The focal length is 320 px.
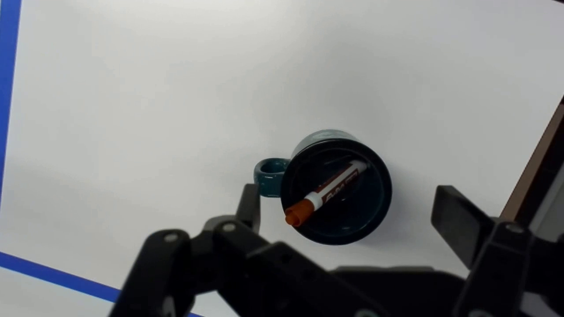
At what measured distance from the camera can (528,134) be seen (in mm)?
359

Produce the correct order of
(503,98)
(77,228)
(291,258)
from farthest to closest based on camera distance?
(77,228)
(503,98)
(291,258)

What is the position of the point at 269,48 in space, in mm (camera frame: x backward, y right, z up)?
(-360, -17, 124)

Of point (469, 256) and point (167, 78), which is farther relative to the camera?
point (167, 78)

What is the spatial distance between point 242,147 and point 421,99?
21.3 cm

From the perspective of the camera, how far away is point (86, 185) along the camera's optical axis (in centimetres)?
41.7

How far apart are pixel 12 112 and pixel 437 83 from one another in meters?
0.508

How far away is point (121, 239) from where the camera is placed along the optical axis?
0.432 m

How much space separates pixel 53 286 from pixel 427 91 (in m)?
0.556

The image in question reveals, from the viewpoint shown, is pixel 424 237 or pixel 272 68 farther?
pixel 424 237

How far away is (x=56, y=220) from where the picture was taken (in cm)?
43.3

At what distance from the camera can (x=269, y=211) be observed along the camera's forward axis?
1.330ft

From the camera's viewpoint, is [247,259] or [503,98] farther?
[503,98]

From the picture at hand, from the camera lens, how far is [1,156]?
41.8 cm

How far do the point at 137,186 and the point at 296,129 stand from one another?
0.216 metres

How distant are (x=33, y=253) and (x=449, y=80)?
578 millimetres

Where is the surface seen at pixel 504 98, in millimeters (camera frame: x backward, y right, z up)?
(-352, 239, 67)

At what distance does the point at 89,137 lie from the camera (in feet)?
1.318

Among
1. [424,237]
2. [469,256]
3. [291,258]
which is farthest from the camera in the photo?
[424,237]

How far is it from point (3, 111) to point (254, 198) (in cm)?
43.4

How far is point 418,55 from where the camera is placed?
0.349m

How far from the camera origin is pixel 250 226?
12.7 centimetres

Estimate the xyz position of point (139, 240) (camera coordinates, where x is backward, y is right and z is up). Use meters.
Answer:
(-0.429, -0.193, -0.107)
